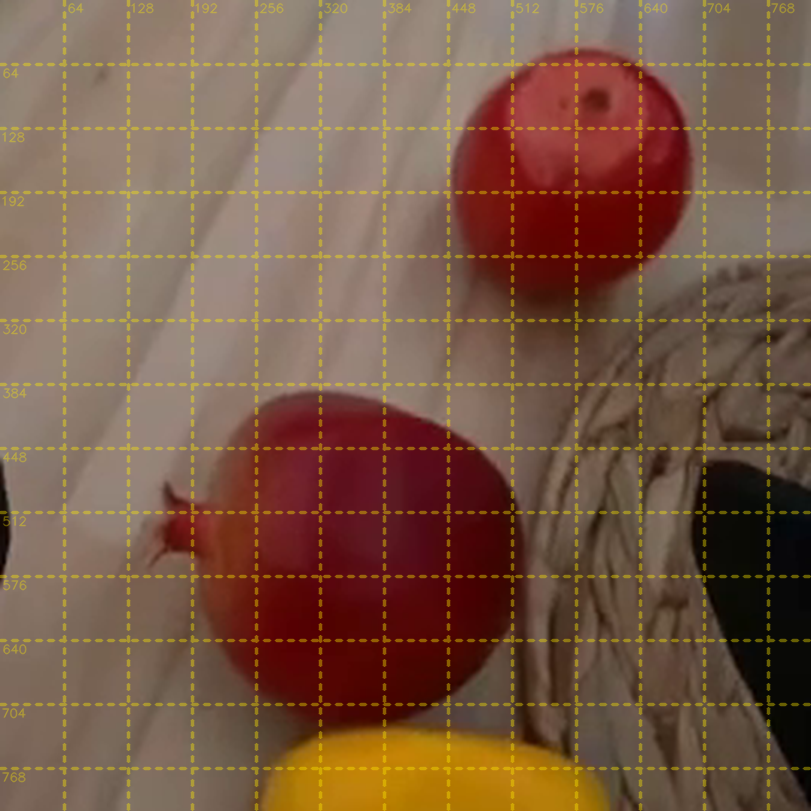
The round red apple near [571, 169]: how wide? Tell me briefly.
That'd be about 7.6 cm.
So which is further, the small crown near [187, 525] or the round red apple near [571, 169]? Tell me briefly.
The round red apple is deeper.
